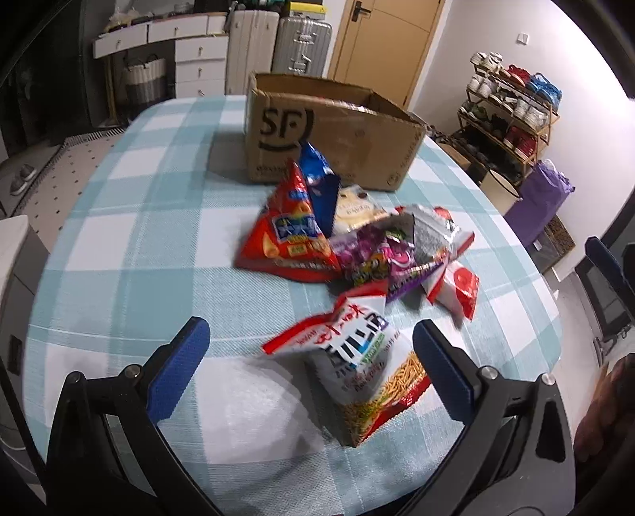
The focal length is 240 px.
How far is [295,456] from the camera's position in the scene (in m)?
0.114

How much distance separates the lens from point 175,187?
244 mm

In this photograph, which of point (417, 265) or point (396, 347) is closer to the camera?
point (396, 347)

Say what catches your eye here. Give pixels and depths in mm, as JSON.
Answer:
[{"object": "checked tablecloth", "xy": [150, 222], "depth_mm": 207}, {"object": "open cardboard box", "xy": [329, 130], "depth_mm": 228}]

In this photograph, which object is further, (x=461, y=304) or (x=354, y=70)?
(x=354, y=70)

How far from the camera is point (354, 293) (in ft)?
0.494

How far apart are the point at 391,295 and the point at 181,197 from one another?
230 mm

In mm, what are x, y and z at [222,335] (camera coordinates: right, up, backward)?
(-63, -61, -158)

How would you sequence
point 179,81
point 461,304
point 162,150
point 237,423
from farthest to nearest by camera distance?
point 179,81, point 162,150, point 461,304, point 237,423

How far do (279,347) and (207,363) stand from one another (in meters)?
0.058

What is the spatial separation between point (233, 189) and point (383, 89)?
96.46 inches

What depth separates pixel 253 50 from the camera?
1.128m

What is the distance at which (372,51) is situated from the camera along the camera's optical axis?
1635 mm

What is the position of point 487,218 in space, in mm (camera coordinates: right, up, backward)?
(308, 54, -345)

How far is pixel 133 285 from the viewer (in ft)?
0.535

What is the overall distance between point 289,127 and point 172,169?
163 mm

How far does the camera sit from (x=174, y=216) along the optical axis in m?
0.218

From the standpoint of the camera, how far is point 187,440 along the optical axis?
10.5 cm
